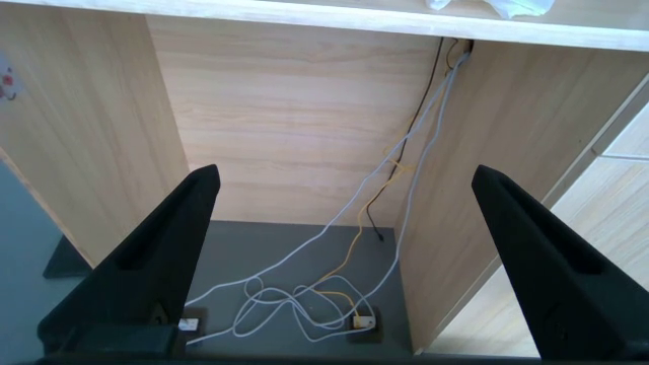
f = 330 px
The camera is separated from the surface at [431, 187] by 100.9 centimeters.
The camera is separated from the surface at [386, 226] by 138.3 centimeters.
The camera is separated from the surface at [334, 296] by 119.8 centimeters.
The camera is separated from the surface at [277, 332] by 112.3 centimeters.
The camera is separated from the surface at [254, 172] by 117.7 centimeters.
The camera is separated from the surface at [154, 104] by 89.1 centimeters.
